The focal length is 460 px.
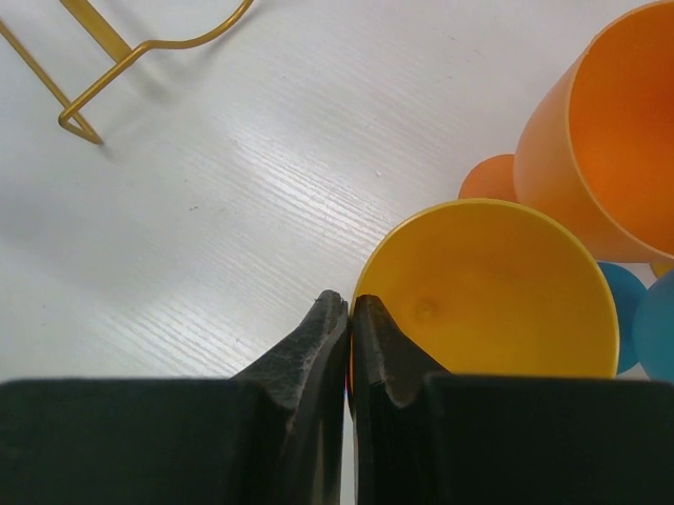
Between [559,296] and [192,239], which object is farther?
[192,239]

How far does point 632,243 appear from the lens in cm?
13.4

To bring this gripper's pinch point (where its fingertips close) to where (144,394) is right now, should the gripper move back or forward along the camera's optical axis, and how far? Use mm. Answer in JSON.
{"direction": "back", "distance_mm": 115}

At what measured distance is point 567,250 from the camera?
0.436ft

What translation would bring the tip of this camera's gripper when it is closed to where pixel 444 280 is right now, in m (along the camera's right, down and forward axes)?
(0.036, -0.007, 0.020)

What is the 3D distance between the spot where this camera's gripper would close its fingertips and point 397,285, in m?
0.02

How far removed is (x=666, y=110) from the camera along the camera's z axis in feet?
0.56

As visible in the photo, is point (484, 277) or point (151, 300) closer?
point (484, 277)

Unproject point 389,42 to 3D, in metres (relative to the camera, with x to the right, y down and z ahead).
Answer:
(0.036, -0.145, 0.309)

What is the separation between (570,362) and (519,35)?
25.4cm

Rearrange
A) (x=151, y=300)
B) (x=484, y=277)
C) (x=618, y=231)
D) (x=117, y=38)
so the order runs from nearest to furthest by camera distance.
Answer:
(x=618, y=231), (x=484, y=277), (x=117, y=38), (x=151, y=300)

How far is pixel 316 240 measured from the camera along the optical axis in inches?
11.87

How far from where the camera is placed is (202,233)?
0.997 feet

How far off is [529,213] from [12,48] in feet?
1.17

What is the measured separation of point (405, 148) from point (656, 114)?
0.15 m

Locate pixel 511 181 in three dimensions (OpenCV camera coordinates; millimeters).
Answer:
(116, -47, 296)

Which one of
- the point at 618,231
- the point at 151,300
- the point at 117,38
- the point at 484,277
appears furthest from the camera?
the point at 151,300

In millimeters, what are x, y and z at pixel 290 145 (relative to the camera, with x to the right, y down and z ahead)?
(-31, -72, 306)

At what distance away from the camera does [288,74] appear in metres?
0.31

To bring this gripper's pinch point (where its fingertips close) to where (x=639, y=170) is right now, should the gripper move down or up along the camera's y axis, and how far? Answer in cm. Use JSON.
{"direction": "up", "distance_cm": 5.3}

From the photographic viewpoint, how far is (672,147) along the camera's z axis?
17.7cm

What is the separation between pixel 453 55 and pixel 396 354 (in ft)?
0.90

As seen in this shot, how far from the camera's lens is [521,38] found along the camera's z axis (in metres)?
0.31

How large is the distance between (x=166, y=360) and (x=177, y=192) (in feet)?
0.36

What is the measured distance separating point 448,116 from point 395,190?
0.207 feet

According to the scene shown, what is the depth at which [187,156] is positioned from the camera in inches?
12.12
